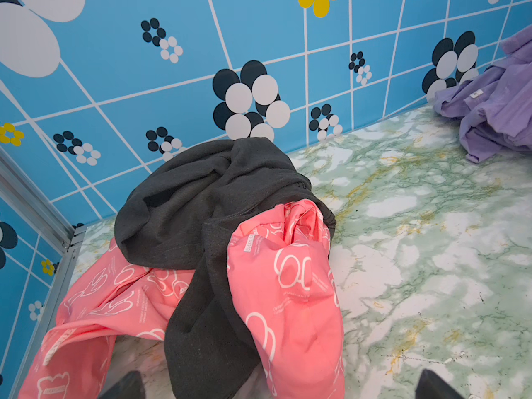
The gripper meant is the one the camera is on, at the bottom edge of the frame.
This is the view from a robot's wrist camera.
gripper pushed 12cm where it points... still short of the black garment located at (223, 181)? (Y/N) Y
The distance from the gripper fingertips to the coral-pink cloth located at (278, 248) is what? Around 13.5cm
Where's the black garment located at (223, 181) relative to the claw, left or right? Left
